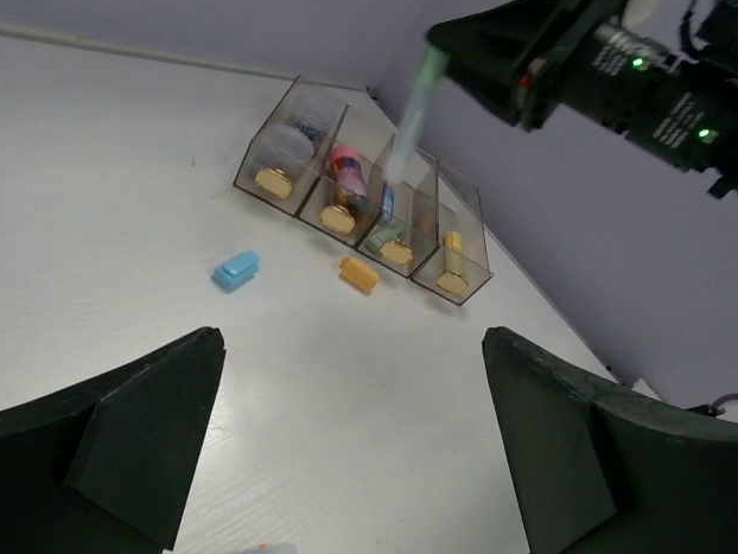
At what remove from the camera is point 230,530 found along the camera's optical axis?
0.965 ft

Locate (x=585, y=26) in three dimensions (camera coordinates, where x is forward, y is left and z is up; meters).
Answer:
(0.290, -0.136, 0.157)

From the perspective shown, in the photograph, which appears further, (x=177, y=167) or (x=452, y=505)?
(x=177, y=167)

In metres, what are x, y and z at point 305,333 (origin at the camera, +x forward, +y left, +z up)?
(0.433, 0.059, -0.053)

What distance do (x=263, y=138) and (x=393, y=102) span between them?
516mm

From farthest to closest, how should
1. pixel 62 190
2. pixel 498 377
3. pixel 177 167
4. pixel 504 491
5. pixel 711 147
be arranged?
pixel 177 167, pixel 504 491, pixel 62 190, pixel 711 147, pixel 498 377

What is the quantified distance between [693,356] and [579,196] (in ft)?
0.962

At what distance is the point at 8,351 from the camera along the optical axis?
29.4 cm

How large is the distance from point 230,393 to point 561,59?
1.074ft

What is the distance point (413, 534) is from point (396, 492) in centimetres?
3.3

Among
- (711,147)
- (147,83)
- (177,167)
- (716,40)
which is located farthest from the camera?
(147,83)

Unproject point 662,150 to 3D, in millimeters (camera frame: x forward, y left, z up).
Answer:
(294, -187, 81)

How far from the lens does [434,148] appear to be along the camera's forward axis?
2.930 feet

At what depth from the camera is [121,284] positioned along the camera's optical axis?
1.199ft

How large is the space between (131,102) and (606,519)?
583 mm

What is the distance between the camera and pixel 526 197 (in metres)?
0.797

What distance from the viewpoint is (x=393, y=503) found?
368 millimetres

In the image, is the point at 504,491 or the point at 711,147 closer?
the point at 711,147

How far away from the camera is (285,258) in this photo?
484 millimetres

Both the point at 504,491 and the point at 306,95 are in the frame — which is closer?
the point at 504,491

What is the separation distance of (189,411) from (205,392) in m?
0.012

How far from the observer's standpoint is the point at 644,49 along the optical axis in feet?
0.947

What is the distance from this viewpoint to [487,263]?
1.894ft
